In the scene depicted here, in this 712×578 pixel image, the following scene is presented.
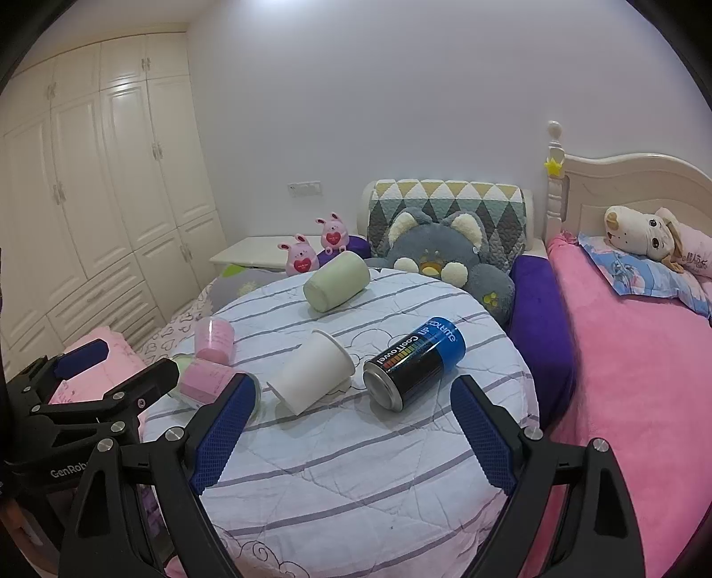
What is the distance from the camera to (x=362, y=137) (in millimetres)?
1162

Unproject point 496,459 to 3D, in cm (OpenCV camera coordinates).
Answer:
(4.7, 5.0, 6.9)

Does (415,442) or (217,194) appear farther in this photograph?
(217,194)

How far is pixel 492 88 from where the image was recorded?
0.740 m

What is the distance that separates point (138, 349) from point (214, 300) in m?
0.887

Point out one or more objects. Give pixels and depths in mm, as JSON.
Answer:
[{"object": "wall", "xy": [401, 89], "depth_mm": 932}]

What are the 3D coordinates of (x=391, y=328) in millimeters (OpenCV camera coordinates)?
(60, 36, 411)

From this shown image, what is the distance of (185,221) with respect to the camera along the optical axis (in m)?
1.743

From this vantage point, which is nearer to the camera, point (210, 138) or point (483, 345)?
point (483, 345)

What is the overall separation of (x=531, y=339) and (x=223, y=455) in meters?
0.646

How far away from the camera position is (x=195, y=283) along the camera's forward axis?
6.331 ft

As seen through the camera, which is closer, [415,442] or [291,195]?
[415,442]

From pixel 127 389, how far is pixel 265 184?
1776mm

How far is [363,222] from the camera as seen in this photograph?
3.935ft

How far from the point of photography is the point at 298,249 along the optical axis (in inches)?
34.40

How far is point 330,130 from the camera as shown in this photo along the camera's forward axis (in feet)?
3.976

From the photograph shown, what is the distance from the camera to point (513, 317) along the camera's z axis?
660mm

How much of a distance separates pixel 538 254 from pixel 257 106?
1695 millimetres
